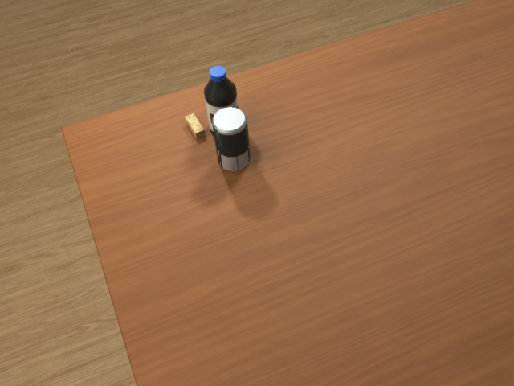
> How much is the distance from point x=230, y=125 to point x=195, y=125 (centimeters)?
16.1
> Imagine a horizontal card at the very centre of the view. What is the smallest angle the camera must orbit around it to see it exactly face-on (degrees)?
36
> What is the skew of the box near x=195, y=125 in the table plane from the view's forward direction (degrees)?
25
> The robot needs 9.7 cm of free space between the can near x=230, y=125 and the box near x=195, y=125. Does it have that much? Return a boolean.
False
